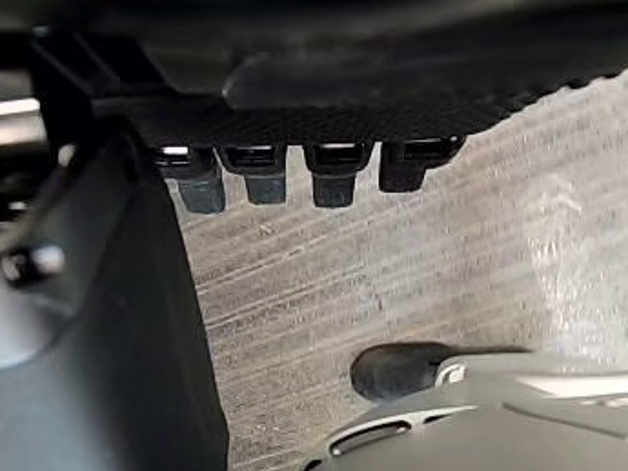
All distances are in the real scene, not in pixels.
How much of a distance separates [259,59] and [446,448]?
8.5 cm

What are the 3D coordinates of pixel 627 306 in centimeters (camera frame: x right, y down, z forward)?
(32.5, 7.5, 57.8)

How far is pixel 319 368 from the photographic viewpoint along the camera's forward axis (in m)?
0.644

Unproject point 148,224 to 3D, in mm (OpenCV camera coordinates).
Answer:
(-20, -1, 64)

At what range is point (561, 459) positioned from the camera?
0.095 m

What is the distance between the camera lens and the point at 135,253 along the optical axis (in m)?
0.060

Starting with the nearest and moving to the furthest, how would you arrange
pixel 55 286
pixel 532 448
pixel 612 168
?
pixel 55 286 → pixel 532 448 → pixel 612 168

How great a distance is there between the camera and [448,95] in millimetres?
72

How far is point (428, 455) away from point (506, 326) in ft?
1.750

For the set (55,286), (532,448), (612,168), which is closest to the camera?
(55,286)

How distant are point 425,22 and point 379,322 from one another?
0.594 metres

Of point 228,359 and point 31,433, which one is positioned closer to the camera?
point 31,433

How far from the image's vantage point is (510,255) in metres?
0.600

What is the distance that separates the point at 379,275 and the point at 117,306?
0.583m

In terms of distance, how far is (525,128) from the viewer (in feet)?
1.955

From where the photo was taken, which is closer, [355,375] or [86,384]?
[86,384]

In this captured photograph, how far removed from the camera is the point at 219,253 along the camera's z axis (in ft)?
2.182

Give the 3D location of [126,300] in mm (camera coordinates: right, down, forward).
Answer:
(-20, 7, 56)

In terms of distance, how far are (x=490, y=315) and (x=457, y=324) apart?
36 mm

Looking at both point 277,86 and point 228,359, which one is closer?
point 277,86

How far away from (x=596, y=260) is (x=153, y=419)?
2.002ft

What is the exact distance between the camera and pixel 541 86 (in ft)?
0.211

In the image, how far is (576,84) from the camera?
0.067 m
